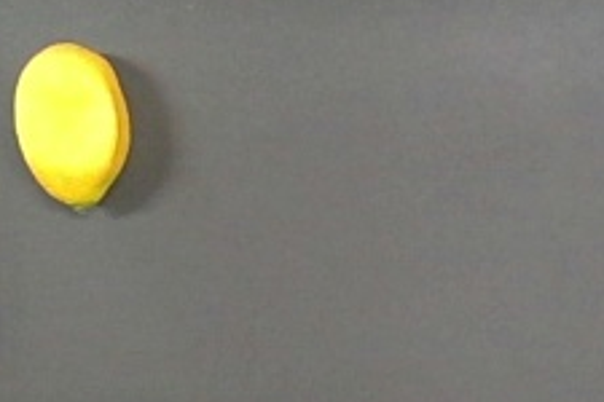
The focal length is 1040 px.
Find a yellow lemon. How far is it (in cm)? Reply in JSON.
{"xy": [73, 111], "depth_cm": 53.7}
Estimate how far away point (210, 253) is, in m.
0.588
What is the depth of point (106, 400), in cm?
60.0
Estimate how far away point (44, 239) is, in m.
0.585
